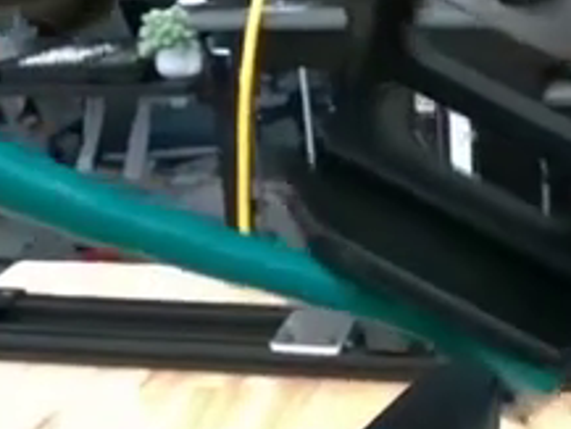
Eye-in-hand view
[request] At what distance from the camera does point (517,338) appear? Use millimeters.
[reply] Roughly 73 millimetres
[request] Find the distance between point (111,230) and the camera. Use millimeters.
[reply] Roughly 67 millimetres
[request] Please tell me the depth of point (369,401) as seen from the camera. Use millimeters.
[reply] Roughly 568 millimetres
